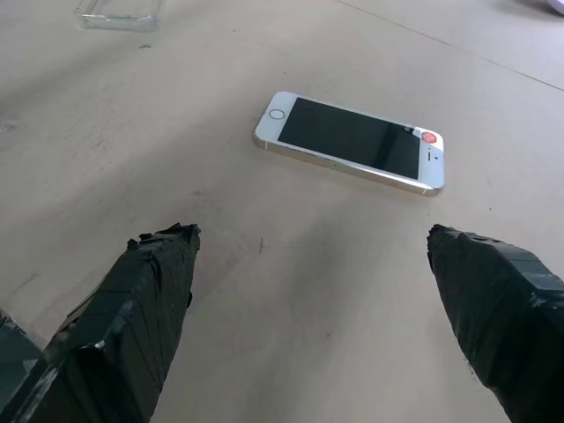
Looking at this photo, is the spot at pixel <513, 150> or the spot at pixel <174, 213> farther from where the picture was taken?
the spot at pixel <513, 150>

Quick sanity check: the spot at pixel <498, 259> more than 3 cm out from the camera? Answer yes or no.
yes

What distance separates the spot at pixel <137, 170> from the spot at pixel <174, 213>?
4 cm

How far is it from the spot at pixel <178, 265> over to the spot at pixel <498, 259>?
7 cm

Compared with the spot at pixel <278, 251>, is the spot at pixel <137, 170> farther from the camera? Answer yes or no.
yes

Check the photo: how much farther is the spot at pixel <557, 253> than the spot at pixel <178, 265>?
8 cm

